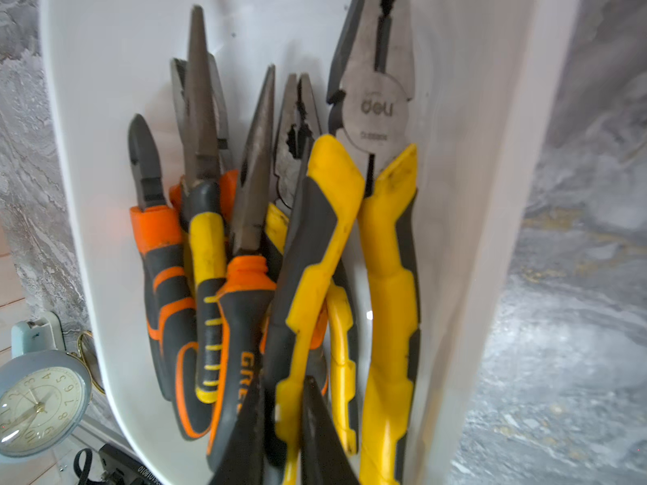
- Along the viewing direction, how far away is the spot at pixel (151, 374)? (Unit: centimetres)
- 15.1 centimetres
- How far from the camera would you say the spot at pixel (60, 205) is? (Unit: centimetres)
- 23.2 centimetres
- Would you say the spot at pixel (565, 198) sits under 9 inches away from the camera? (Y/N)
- Y
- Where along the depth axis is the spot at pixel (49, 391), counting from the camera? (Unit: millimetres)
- 226 millimetres
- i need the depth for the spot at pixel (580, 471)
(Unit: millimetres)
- 133 millimetres
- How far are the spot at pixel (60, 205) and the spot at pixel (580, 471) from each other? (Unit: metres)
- 0.399 metres
